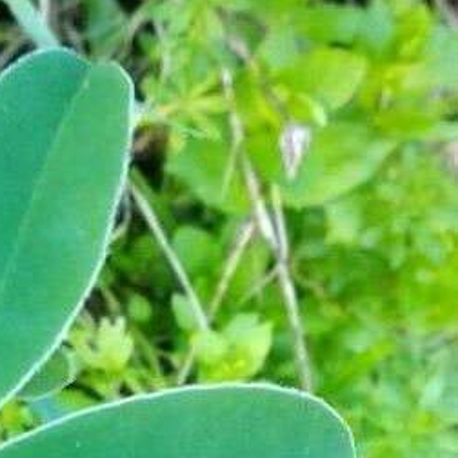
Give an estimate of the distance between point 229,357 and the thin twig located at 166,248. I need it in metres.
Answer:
The direct distance between point 229,357 and the thin twig located at 166,248 works out to 0.026 m.
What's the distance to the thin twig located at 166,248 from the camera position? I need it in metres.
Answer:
The z-distance from the camera to the thin twig located at 166,248 is 0.279 m.
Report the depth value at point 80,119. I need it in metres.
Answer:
The distance from the camera to point 80,119 is 0.196 m.
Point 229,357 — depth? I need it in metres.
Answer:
In camera coordinates, point 229,357 has a depth of 0.260 m.
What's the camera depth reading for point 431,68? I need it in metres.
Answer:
The z-distance from the camera to point 431,68 is 0.280 m.
